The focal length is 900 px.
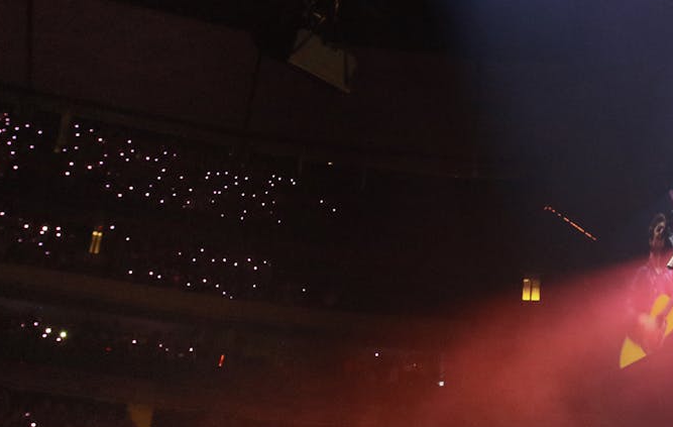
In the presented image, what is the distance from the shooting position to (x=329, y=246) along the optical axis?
30.3 ft

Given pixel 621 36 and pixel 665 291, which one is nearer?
pixel 621 36

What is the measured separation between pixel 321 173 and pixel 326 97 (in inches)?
42.9

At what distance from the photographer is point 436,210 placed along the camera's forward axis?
31.2 ft

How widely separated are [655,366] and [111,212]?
564cm

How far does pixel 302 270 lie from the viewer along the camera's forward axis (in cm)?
920

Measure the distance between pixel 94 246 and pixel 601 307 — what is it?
200 inches

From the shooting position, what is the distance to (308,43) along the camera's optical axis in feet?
21.9

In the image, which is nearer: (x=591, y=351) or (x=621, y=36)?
(x=621, y=36)

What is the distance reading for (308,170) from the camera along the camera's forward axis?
31.2 ft

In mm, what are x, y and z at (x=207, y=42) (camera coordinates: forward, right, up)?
(8070, -1085, 1466)

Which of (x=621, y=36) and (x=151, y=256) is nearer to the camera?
(x=621, y=36)

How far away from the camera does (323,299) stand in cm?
913

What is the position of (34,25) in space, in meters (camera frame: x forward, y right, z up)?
(8.19, -2.52, 1.59)

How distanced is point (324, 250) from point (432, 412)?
1.96m

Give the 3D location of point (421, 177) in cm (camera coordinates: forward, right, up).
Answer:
(956, 90, 38)

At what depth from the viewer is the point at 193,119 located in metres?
9.28

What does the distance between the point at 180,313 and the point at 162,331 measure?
0.93 feet

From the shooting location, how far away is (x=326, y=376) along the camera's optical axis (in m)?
9.05

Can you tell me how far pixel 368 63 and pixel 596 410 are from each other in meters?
4.25

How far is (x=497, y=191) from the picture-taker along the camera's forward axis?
9.46 m
